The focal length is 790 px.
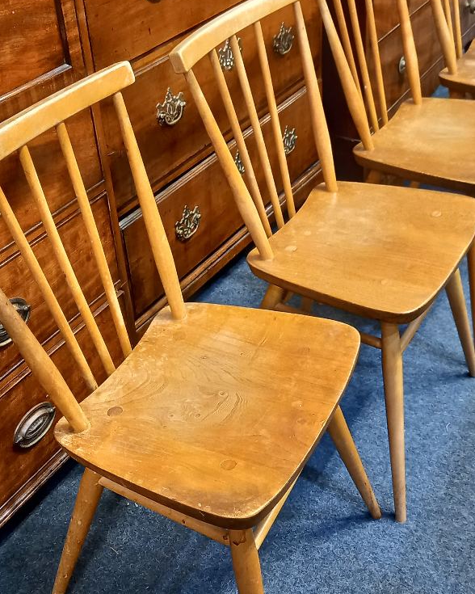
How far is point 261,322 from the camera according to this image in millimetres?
1332

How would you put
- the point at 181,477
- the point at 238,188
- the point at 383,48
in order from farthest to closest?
the point at 383,48 > the point at 238,188 > the point at 181,477

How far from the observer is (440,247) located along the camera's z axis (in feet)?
4.76

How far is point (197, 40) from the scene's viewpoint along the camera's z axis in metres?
1.28

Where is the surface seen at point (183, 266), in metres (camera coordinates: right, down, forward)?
(-0.13, -0.08, 1.93)

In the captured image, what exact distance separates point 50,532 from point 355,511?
1.98 feet

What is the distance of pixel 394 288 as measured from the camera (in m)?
1.36

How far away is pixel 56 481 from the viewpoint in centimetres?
168

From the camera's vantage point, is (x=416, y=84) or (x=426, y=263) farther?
(x=416, y=84)

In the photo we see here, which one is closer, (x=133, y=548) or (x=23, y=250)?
(x=23, y=250)

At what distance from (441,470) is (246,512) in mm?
761

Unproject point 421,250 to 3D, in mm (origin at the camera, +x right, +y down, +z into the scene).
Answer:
(343, -87, 1451)

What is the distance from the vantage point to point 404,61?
244 centimetres

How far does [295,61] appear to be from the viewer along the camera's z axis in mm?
2087

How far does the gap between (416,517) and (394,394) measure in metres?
0.29

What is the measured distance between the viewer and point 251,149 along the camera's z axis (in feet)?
6.71

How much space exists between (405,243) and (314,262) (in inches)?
7.1

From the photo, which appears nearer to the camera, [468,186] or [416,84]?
[468,186]

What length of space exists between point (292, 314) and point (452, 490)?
21.8 inches

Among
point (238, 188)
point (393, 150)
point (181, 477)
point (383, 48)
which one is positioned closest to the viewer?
point (181, 477)

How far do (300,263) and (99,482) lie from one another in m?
0.52

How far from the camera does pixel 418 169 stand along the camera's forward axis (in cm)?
168

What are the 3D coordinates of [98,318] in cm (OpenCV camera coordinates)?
(-27, 4, 156)
